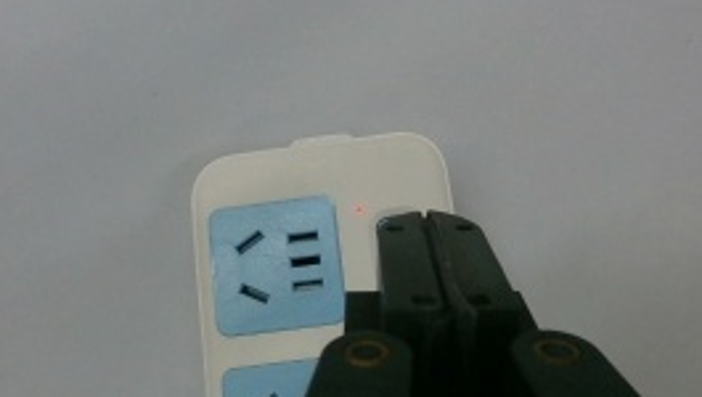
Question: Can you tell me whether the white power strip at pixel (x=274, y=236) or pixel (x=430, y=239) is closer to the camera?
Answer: pixel (x=430, y=239)

